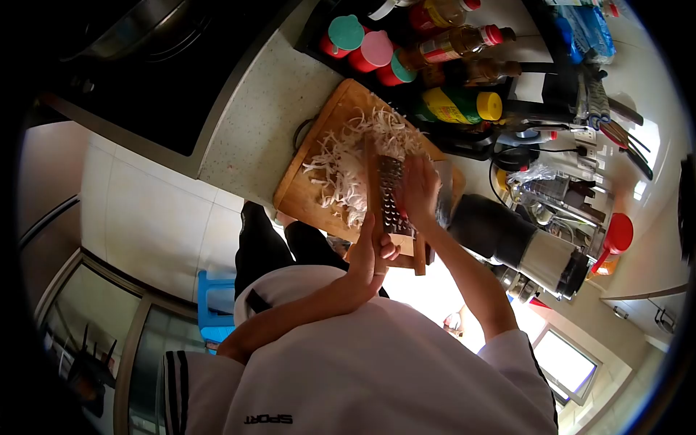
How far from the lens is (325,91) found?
422 mm

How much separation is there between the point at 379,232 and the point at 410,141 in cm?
26.2

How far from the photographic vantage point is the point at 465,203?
26.54 inches

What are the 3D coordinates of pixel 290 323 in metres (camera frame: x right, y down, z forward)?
(-0.088, 0.150, 0.260)

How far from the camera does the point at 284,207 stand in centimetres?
44.9

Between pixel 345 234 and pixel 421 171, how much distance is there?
0.832ft

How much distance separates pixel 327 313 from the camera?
0.281 m

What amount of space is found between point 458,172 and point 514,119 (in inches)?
12.66

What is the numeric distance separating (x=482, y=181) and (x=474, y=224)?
255mm

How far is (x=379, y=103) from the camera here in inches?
17.55

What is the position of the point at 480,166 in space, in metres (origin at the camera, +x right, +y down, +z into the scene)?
(0.467, -0.168, 0.736)

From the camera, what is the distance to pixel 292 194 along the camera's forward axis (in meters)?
0.443

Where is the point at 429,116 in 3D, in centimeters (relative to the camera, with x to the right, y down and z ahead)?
(17.2, -22.7, 47.9)

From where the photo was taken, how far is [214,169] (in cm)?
38.1

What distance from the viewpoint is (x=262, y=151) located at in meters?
0.413

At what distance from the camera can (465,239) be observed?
649mm

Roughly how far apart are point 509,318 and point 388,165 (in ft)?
1.226
